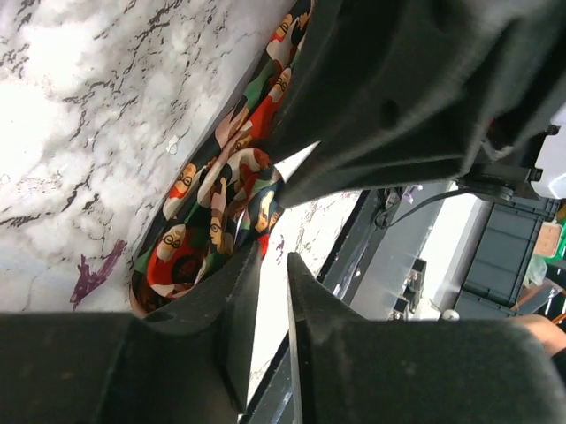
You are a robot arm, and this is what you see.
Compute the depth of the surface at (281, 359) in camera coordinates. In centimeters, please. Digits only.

32.2

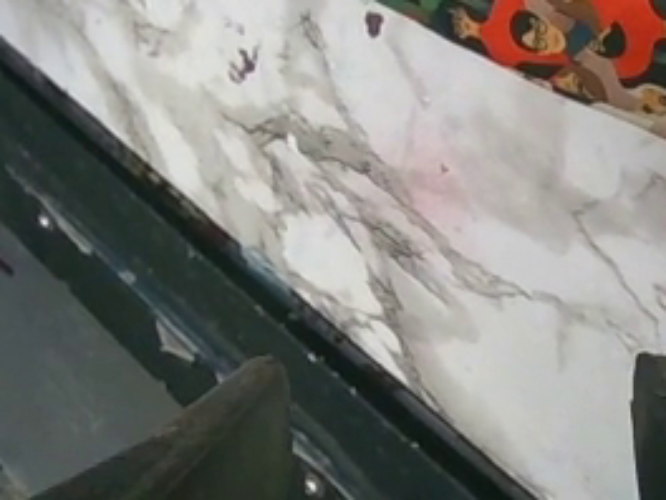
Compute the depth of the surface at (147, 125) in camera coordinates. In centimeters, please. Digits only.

46.3

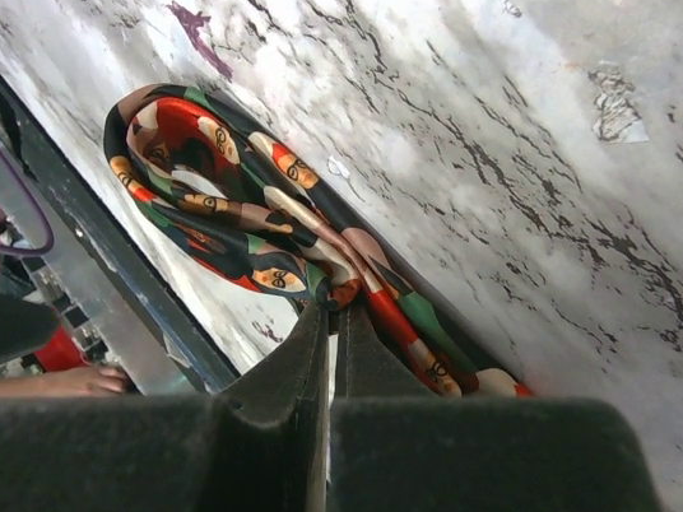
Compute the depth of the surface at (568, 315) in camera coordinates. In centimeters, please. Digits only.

9.7

